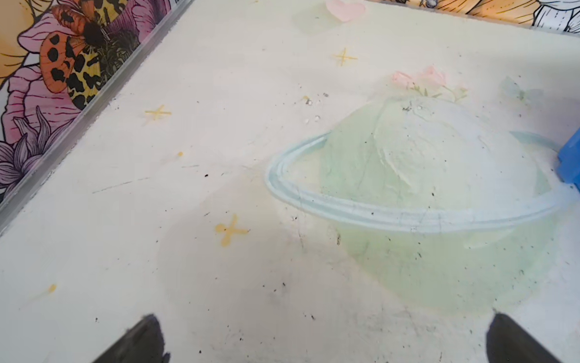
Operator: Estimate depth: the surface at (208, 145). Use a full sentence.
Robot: In this image, the depth of the surface at (208, 145) is roughly 29.1 cm.
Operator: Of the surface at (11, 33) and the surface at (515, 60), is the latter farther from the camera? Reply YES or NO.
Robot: YES
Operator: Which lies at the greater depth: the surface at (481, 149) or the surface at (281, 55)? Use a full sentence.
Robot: Of the pair the surface at (481, 149) and the surface at (281, 55), the one farther out is the surface at (281, 55).
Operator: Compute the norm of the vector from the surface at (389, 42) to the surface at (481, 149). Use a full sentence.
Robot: The direct distance between the surface at (389, 42) and the surface at (481, 149) works out to 16.2 cm.
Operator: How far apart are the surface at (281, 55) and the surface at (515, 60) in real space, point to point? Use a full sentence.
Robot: The segment joining the surface at (281, 55) and the surface at (515, 60) has a length of 27.0 cm.
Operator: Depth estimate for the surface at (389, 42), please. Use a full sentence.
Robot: The surface at (389, 42) sits 36.5 cm from the camera.
